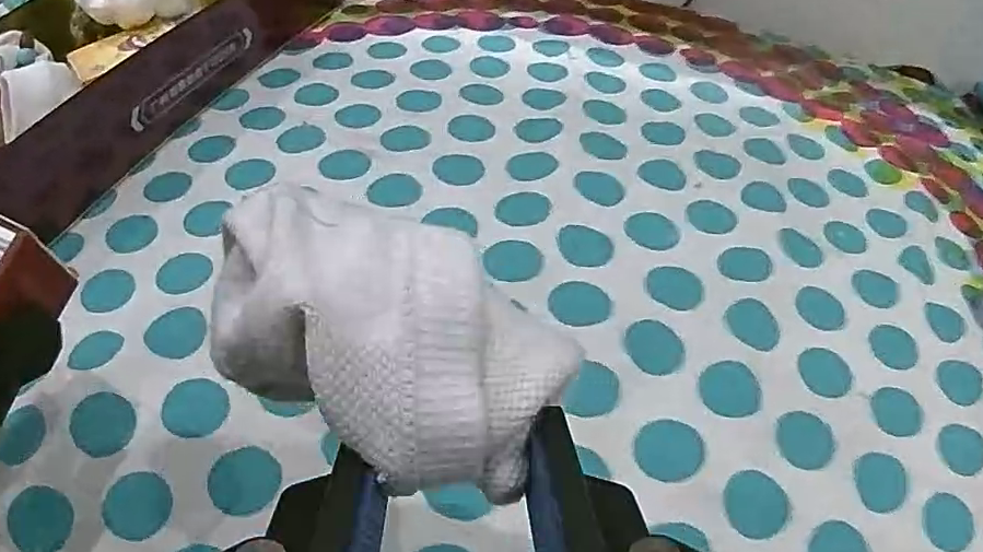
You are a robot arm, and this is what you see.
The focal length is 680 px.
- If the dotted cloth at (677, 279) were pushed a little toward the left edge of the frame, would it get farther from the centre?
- no
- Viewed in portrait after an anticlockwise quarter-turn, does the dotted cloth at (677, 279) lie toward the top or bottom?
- top
